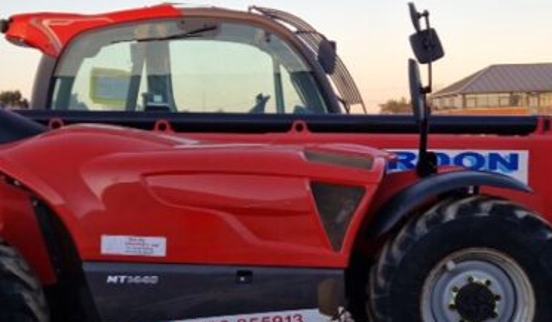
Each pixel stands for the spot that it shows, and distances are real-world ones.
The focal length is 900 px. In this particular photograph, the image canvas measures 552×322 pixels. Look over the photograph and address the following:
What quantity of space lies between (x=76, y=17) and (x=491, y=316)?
3284mm

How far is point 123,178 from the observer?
4.18m

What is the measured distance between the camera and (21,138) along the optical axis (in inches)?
174

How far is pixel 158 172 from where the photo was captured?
4.19 metres

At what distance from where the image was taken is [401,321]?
13.6ft

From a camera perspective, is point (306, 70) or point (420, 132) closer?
point (420, 132)

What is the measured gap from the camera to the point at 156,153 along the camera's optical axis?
4.24 m

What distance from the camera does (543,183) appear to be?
195 inches

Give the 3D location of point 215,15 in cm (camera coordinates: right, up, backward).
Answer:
(-38, 92, -576)

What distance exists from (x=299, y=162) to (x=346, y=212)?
0.33 m

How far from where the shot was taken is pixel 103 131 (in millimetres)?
4348

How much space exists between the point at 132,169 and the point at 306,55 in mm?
1901

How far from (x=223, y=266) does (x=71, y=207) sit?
0.75 m

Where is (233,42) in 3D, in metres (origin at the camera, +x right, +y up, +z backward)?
(-0.27, 0.75, -5.76)

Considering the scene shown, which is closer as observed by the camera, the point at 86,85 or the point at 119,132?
the point at 119,132

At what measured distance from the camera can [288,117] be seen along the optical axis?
5.06 meters

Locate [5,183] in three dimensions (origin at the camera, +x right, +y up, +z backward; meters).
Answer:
(-1.33, -0.11, -4.48)

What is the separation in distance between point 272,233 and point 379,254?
1.77ft

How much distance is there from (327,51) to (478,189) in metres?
1.76

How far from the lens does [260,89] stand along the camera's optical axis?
226 inches
